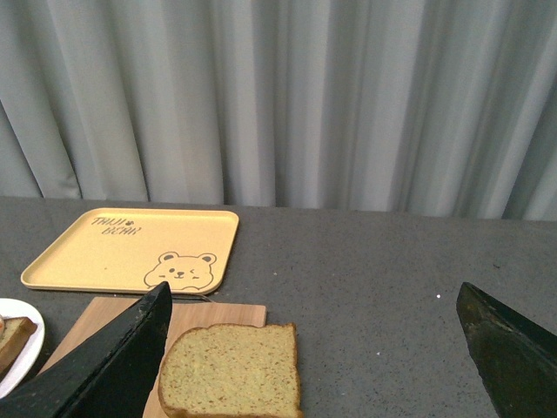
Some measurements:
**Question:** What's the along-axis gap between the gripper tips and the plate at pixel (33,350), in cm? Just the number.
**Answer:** 18.4

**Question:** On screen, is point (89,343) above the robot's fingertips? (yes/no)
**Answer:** no

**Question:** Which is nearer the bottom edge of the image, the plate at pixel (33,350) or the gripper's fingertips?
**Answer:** the plate at pixel (33,350)

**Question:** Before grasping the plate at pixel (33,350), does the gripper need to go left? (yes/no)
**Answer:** yes

